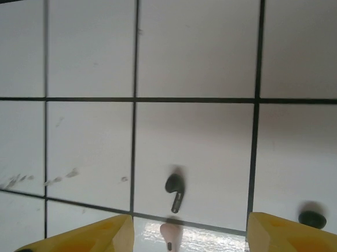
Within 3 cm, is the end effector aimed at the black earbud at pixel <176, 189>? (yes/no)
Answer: No.
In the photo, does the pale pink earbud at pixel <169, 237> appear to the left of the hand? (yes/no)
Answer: Yes.
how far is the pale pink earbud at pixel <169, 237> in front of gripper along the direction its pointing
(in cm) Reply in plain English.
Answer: The gripper's remaining advance to be level with the pale pink earbud at pixel <169, 237> is 6.0 cm.
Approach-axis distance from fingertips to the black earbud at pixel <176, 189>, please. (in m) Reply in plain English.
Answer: The gripper's remaining advance to be level with the black earbud at pixel <176, 189> is 0.076 m.
